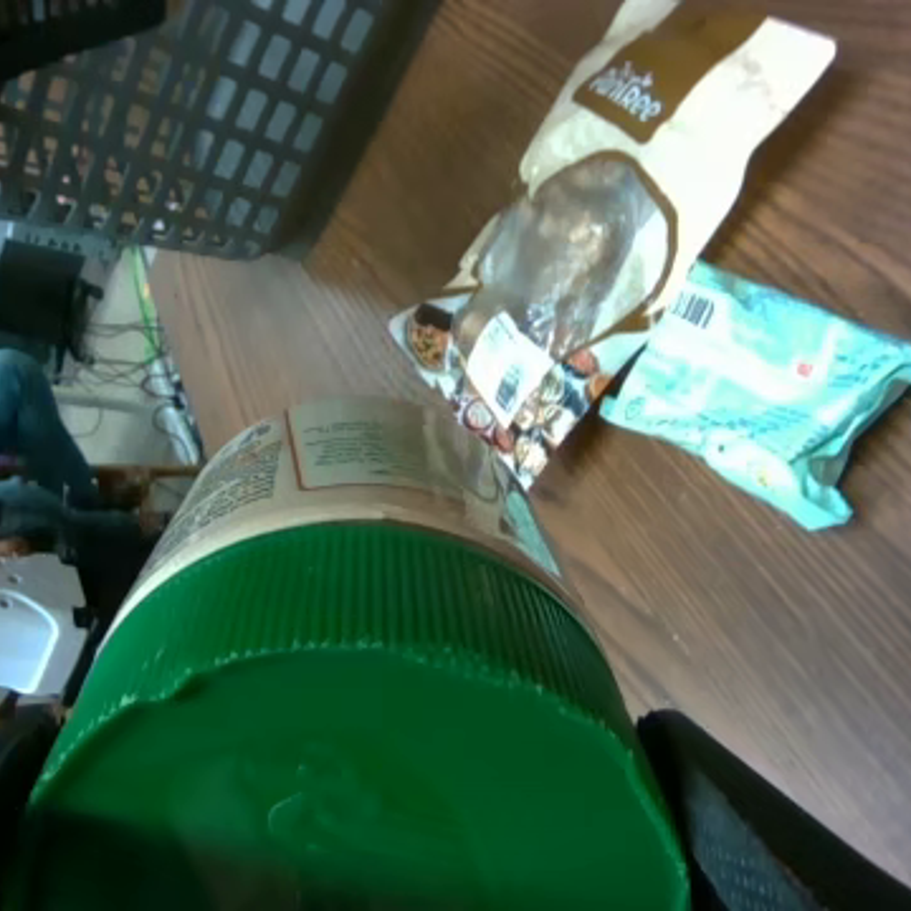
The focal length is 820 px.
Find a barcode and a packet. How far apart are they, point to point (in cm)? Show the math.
Barcode: pixel (694, 304), depth ≈ 33.6 cm
Packet: pixel (762, 380), depth ≈ 30.6 cm
Difference across the image ≈ 3.7 cm
Depth difference = 33.6 - 30.6 = 3.0 cm
Straight-line distance = sqrt(difference across the image^2 + depth difference^2) = sqrt(3.7^2 + 3.0^2) = 4.8 cm
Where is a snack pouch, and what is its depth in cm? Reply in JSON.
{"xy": [689, 84], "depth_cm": 33.7}
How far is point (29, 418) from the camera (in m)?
2.111
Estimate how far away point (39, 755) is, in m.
0.081
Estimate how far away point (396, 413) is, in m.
0.125
